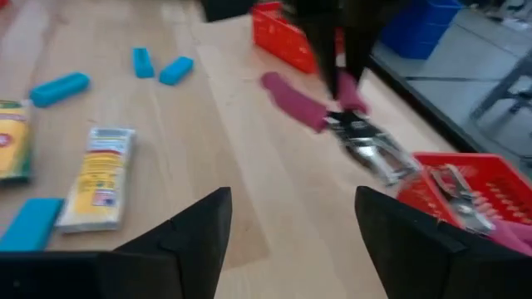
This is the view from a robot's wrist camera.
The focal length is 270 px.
1. If x were measured rightward from the left edge, which of the blocks and the image centre would have the higher x, the centre or the object?
The centre
2. Suppose a camera move to centre the packet seen at (95, 179) is too small. Which side of centre will the packet seen at (95, 179) still be on, left or right?
Left
3. If this image were split down the middle into two tiles, which tile would hold the packet seen at (95, 179), left or right?
Left
